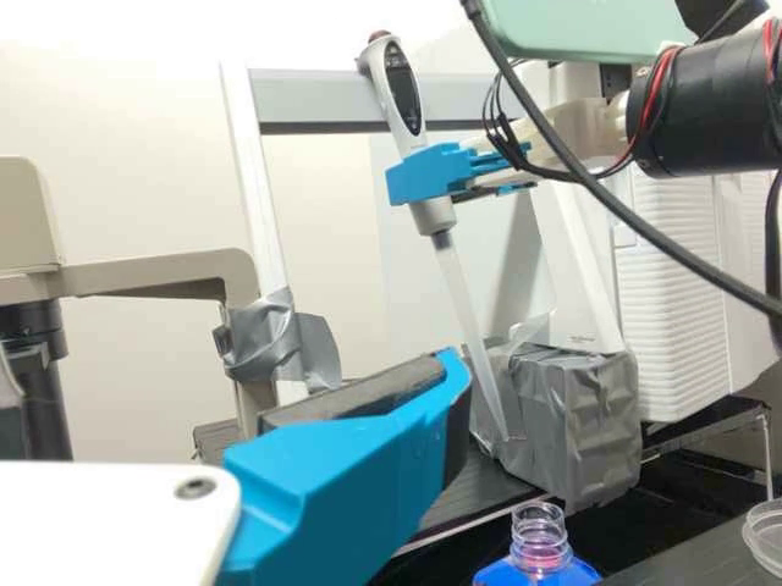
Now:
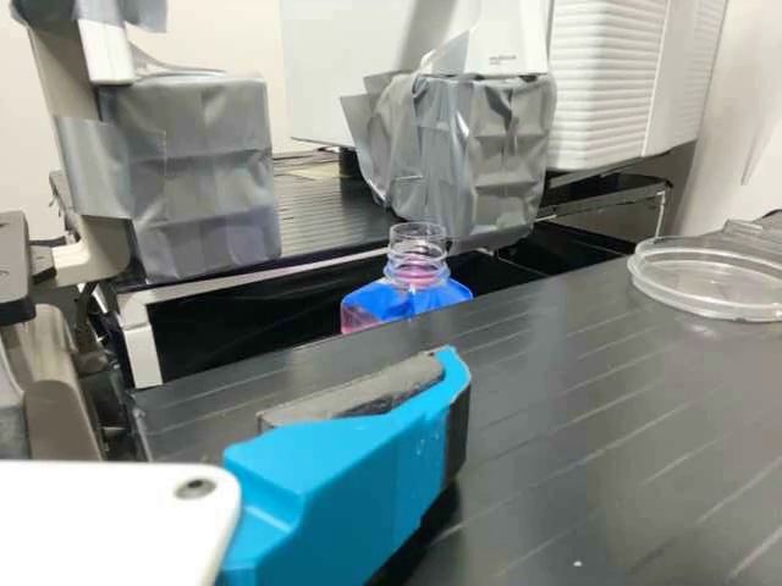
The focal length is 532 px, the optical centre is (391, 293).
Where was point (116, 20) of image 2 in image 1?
[301, 376]
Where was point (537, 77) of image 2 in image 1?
[616, 354]
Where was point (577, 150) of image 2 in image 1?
[666, 405]
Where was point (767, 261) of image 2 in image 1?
out of view
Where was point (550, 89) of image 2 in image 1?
[630, 360]
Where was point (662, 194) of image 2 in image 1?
[762, 417]
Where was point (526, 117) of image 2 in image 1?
[613, 385]
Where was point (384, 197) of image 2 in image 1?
[490, 448]
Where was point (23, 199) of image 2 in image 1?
[165, 446]
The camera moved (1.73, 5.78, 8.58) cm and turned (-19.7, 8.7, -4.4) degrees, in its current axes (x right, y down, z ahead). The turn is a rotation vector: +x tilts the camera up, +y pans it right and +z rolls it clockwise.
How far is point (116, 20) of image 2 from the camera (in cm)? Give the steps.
Same point in image 1: (301, 376)
Lens distortion: small
Corrected for the turn = (301, 376) rotated by (19.7, -8.7, 4.4) degrees = (214, 180)
Parallax in y = 180 - 20 = 160 px
Pixels from centre = 180 - 293 = -113 px
Depth = (focal length · move down - pixels from centre · move ahead) / parallax = (532 · 5.78 - (-113) · 8.58) / 160 = (3074.96 - (-969.54)) / 160 = 4044.5 / 160 = 25.3 cm
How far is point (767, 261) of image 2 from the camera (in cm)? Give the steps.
Same point in image 1: out of view, so can't triangulate
Estimated depth ≈ 33.5 cm
